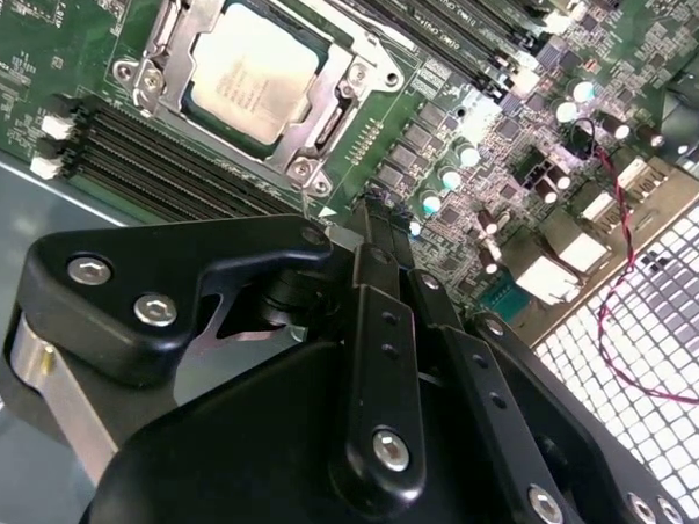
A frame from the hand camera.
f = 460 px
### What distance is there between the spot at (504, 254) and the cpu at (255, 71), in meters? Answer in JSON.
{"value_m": 0.140}

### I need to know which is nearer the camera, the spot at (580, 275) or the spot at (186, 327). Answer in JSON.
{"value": "spot at (186, 327)"}

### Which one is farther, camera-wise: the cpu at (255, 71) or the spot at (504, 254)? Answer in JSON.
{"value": "spot at (504, 254)"}

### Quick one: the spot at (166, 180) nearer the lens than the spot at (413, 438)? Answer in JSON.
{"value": false}

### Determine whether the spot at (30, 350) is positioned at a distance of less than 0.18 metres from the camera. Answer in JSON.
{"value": true}

